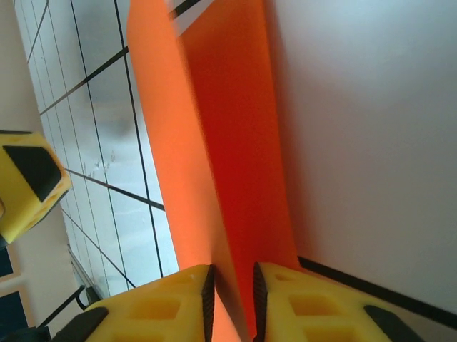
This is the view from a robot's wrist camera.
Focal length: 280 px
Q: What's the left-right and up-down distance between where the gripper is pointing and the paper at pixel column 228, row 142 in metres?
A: left: 0.002 m; up: 0.039 m
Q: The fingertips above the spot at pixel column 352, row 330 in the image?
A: yes
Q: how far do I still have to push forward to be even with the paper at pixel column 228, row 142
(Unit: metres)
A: 0.022 m
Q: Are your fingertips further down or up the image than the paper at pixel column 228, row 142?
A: down
